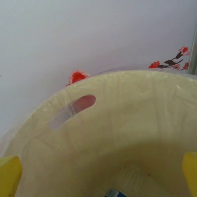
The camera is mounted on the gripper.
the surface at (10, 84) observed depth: 11.6 inches.
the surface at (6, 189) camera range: 3.2 inches.
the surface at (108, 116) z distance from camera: 11.9 inches.
